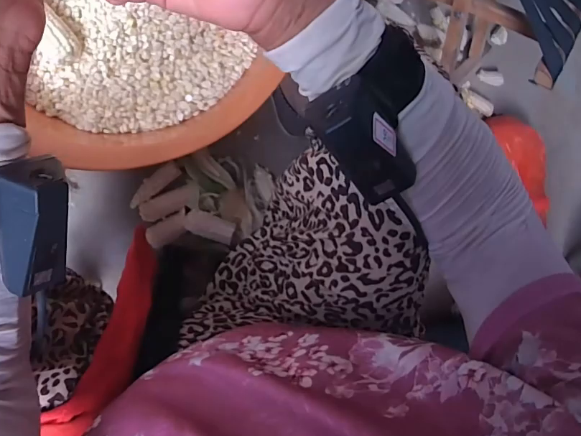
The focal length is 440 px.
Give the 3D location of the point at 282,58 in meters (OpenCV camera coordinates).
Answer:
(-0.002, -0.083, 0.224)

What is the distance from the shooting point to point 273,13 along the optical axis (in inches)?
7.96

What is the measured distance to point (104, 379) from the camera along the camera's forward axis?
0.323m

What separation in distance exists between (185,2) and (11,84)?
3.98 inches

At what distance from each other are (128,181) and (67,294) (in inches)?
13.87

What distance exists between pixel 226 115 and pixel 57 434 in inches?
16.09

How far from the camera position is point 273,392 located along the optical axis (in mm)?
260

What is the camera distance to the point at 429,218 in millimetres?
284

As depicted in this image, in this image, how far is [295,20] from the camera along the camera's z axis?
8.08 inches

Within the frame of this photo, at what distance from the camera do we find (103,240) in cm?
67.3

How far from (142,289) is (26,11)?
12.83 inches

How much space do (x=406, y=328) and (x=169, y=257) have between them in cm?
37.8

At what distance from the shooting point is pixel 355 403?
0.791ft

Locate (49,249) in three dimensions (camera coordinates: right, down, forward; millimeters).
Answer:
(-110, 18, 184)

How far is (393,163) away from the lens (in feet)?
0.722

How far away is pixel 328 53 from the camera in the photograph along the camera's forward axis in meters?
0.215

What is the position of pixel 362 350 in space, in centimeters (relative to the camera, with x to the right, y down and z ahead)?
(5.3, 8.9, 29.1)
